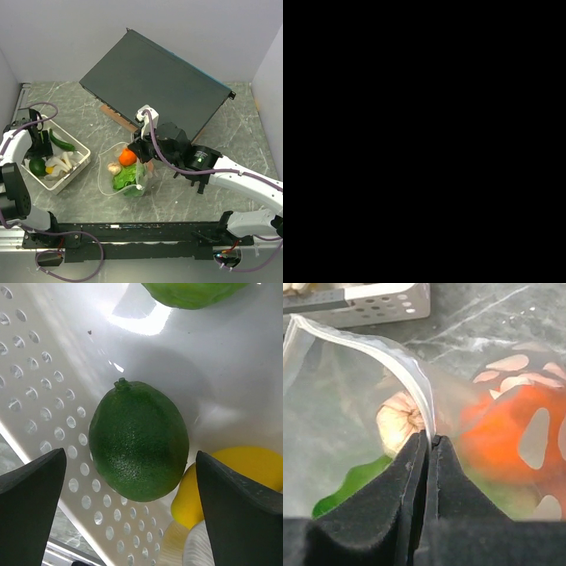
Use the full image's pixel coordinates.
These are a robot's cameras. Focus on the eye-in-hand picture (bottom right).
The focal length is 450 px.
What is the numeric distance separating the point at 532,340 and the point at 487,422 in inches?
10.13

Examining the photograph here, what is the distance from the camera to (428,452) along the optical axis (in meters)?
0.127

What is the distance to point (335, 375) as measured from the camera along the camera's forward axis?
0.208 meters

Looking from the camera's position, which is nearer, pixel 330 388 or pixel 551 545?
pixel 551 545

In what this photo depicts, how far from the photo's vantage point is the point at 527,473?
191 mm

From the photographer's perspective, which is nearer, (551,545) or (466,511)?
(551,545)

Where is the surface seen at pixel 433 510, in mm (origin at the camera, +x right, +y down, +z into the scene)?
(2, 16, 86)

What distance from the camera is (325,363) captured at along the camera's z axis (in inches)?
8.11

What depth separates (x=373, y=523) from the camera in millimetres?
79

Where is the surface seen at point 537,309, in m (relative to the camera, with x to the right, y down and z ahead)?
(0.107, -0.109, 0.416)

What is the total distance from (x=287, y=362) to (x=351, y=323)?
0.763 ft

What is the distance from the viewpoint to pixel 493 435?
0.582 feet

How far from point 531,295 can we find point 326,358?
27.7cm

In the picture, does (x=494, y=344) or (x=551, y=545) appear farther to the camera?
(x=494, y=344)

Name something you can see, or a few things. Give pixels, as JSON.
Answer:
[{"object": "zip-top bag", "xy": [342, 411]}, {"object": "zipper", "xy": [358, 342]}]

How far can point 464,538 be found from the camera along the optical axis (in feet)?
0.109

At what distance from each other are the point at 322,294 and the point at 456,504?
32.1cm

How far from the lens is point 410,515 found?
87 millimetres
